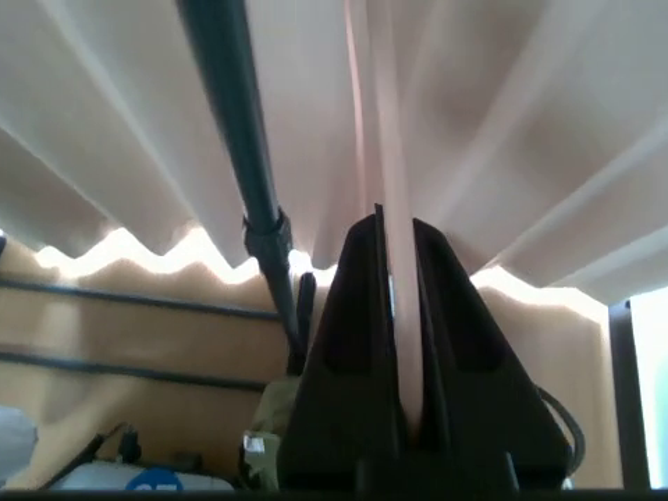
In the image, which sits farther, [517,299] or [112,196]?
[517,299]

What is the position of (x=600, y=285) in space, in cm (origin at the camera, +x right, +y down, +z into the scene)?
(66.1, 8.8, 107.4)

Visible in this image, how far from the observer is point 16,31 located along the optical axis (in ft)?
1.344

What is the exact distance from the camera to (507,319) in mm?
1113

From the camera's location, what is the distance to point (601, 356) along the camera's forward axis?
111.0 centimetres

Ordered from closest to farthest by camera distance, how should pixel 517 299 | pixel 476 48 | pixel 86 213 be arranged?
pixel 476 48 → pixel 86 213 → pixel 517 299

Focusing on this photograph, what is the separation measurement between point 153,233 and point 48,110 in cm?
43.5

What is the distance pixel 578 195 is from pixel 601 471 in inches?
27.79

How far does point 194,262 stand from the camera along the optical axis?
1.049 meters

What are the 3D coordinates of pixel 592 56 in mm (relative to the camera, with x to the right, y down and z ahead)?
(271, -204, 454)

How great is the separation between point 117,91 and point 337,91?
0.242 m

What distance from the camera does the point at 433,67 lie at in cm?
46.5

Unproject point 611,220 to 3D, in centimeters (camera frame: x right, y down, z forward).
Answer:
(57.6, -6.2, 89.7)

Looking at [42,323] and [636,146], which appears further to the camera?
[42,323]

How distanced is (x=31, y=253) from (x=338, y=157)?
79.0cm

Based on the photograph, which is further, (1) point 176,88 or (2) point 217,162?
(2) point 217,162

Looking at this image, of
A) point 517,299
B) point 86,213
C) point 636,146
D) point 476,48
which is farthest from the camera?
point 517,299

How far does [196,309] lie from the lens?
1.024 m

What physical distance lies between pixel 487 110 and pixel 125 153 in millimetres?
484

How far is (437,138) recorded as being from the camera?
1.970 ft

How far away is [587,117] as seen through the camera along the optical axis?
1.845 feet

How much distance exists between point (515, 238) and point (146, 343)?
2.754 feet

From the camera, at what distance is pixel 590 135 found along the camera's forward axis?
1.983ft
